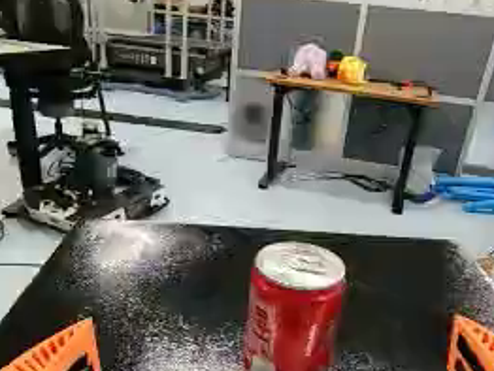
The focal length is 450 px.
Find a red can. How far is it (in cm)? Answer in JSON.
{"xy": [298, 285], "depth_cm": 26.0}
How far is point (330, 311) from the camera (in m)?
0.273
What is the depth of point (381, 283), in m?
0.474
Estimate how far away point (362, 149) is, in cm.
323.8
